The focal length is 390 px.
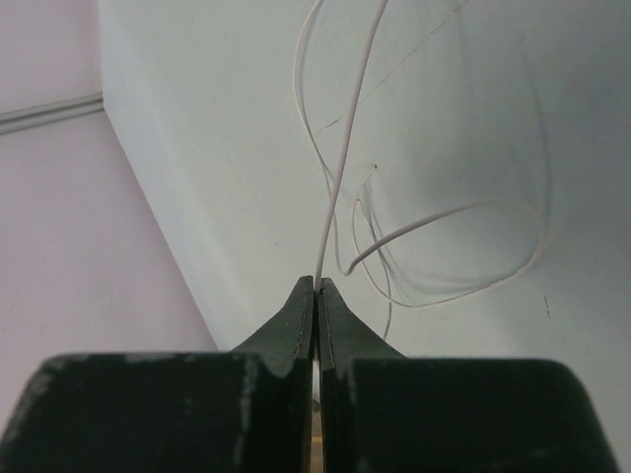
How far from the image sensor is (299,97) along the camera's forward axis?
227mm

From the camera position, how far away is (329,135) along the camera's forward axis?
21.7cm

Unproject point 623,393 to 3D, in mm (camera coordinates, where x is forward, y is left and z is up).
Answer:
(137, -113, -59)

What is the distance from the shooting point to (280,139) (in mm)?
263

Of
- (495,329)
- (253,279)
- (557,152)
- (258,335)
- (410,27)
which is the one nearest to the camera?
(258,335)

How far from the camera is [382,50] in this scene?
0.165 metres

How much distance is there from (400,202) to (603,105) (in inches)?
3.74

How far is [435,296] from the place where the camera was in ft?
0.651

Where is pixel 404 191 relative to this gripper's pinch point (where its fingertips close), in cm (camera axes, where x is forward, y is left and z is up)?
(3.7, -4.5, 3.8)

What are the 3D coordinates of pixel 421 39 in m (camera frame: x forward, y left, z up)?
(0.148, -0.041, 0.075)

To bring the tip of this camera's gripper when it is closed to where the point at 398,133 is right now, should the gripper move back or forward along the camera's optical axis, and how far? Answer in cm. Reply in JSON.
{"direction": "forward", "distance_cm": 2.6}

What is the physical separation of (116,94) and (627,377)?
2.431 feet

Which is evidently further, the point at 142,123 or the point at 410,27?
the point at 142,123

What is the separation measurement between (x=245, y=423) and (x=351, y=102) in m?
0.183

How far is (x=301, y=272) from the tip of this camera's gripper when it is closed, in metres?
0.171

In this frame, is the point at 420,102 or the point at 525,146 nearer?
the point at 525,146

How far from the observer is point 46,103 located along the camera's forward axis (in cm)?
76.1

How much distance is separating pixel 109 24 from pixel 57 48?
0.168 meters

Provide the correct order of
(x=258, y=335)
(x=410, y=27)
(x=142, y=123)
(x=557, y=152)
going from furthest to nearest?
(x=142, y=123), (x=410, y=27), (x=557, y=152), (x=258, y=335)

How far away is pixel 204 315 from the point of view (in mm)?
810

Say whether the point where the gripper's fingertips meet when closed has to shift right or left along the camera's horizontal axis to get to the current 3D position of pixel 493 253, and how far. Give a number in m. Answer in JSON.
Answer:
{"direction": "right", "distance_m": 0.076}

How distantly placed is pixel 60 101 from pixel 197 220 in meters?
0.493

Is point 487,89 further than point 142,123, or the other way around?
point 142,123

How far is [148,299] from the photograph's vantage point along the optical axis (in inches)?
33.77

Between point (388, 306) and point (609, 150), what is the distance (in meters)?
0.148

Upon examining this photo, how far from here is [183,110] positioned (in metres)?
0.399

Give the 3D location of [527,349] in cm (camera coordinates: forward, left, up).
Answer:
(16.3, -9.2, -5.0)
